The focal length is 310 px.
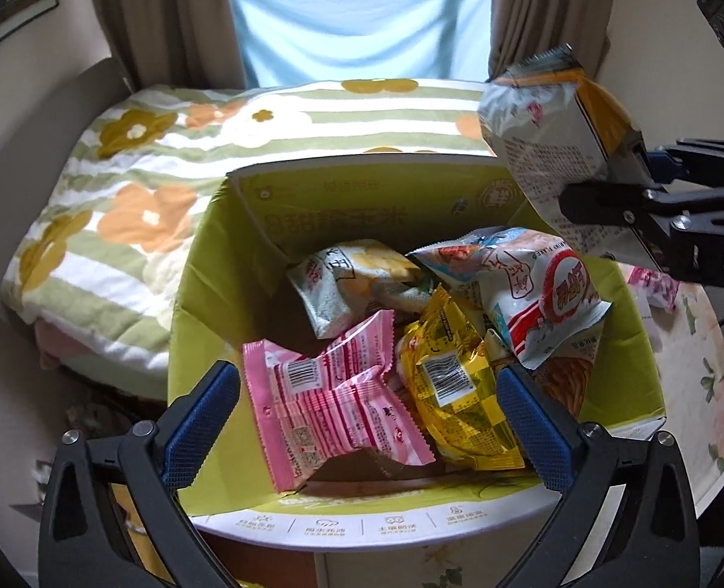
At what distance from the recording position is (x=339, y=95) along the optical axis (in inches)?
35.97

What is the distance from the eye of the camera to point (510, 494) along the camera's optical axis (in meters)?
0.139

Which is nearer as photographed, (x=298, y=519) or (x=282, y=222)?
(x=298, y=519)

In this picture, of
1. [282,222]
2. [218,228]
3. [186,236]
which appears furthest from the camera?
[186,236]

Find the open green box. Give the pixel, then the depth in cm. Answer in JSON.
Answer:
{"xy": [206, 292], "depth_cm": 19.8}

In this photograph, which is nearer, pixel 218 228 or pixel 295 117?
pixel 218 228

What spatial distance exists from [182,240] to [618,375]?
0.766 metres

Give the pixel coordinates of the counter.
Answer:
(706,351)

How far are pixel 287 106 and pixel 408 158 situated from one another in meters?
0.887

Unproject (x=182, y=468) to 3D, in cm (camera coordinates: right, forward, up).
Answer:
(-5.1, 6.5, -5.0)

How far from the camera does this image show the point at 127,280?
486 millimetres

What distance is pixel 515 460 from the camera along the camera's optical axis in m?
0.165

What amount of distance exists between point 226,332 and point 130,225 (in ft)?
1.927

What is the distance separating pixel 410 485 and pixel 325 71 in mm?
1520

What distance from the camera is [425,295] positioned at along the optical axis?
0.230m

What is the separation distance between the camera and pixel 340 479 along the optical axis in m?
0.224

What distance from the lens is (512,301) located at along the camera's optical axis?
176 millimetres

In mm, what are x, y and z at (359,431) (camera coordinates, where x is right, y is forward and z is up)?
(-2, 190, -92)

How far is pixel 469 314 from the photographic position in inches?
7.63

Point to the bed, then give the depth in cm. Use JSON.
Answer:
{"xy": [122, 183], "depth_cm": 62.2}
